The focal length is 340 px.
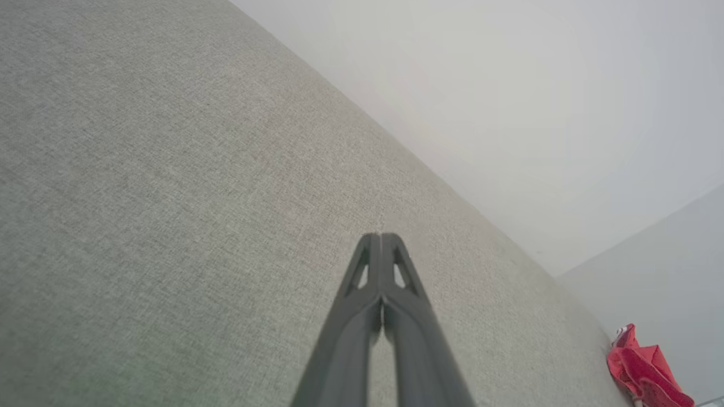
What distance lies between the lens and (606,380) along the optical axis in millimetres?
405

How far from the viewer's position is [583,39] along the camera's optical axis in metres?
0.54

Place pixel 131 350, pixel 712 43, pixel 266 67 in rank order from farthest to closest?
pixel 712 43, pixel 266 67, pixel 131 350

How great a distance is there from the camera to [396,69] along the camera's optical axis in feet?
2.04

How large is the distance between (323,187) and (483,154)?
49.6cm

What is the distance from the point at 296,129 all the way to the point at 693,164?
77.3 centimetres

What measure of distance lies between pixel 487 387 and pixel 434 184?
0.821ft

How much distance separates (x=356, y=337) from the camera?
6.9cm

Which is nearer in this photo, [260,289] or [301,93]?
[260,289]

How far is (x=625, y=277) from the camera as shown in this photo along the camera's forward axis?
77.3 centimetres

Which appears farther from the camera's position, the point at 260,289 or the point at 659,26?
the point at 659,26

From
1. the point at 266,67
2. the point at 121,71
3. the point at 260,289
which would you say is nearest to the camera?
the point at 260,289

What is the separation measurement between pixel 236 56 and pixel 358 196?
0.586 ft

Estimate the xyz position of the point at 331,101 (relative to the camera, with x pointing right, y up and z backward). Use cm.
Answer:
(-3.5, 11.9, -40.3)

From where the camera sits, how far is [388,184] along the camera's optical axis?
0.35 metres

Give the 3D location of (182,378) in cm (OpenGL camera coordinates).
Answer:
(-7.9, -7.8, -15.3)

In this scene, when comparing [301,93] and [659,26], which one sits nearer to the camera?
[301,93]

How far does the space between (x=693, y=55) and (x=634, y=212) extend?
0.32 metres

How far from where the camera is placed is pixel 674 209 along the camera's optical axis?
66.7 centimetres

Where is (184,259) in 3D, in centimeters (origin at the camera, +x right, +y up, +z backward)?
(-9.1, -2.9, -18.2)

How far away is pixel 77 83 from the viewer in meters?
0.21

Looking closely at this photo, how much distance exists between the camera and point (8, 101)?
0.582 feet

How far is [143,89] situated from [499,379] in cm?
34.2
